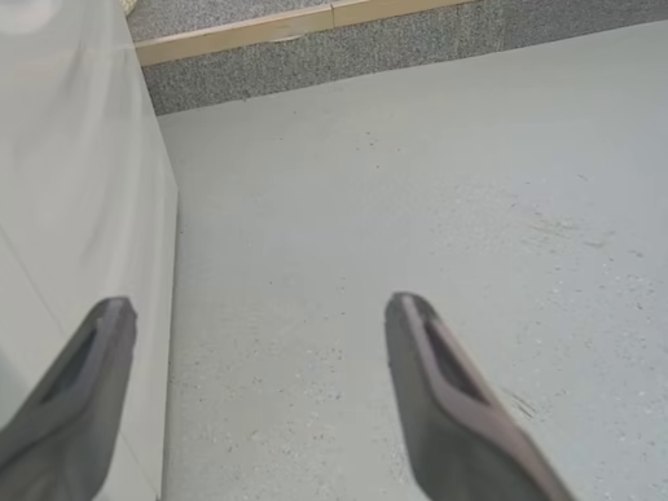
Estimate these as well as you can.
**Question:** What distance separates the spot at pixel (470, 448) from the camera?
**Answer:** Approximately 8.1 centimeters.

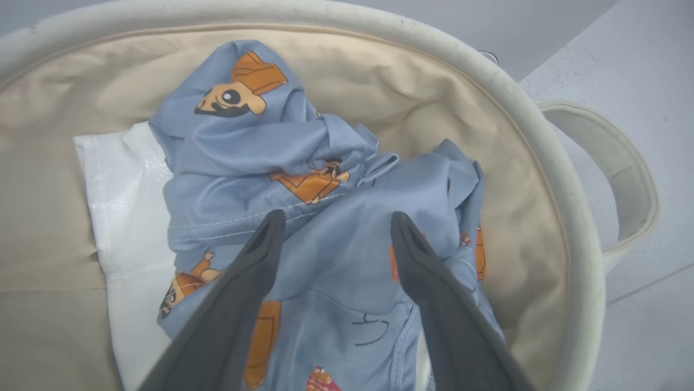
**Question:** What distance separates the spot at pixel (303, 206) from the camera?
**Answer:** Approximately 12.0 centimeters.

